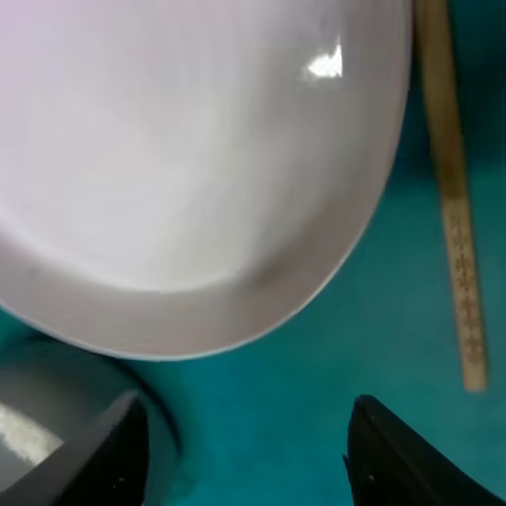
| jaw tip to the plate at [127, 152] distance | 9.5 cm |
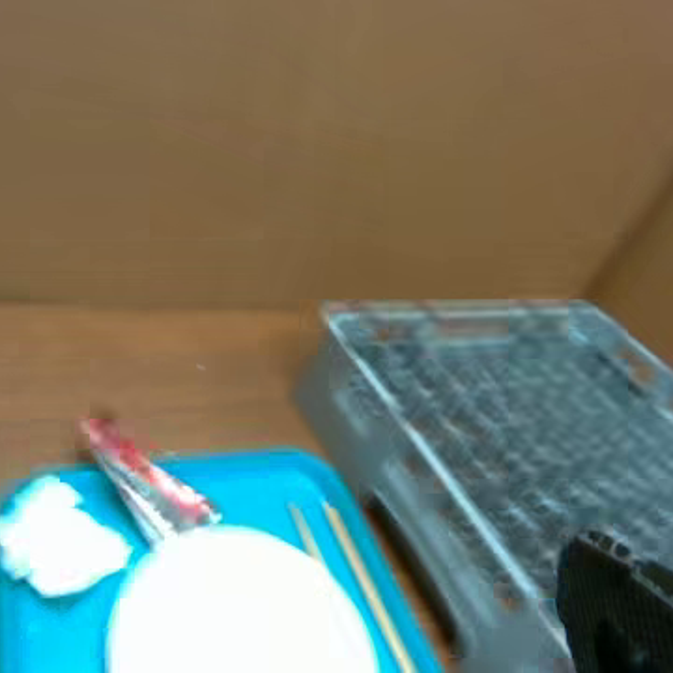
| jaw tip to the teal tray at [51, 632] distance | 37.9 cm |
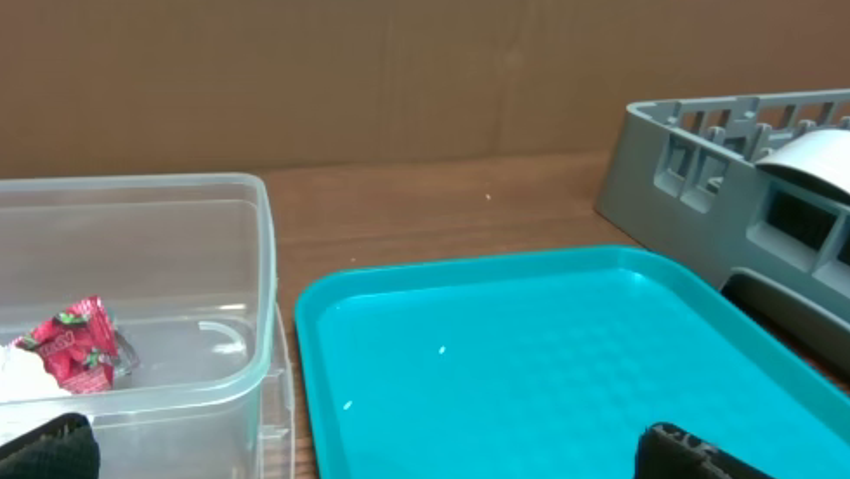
| jaw tip to the grey dish rack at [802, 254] distance | 40.2 cm |
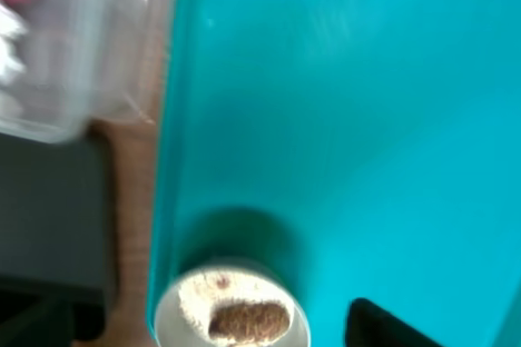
| jaw tip to the teal tray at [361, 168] distance | 21.1 cm |
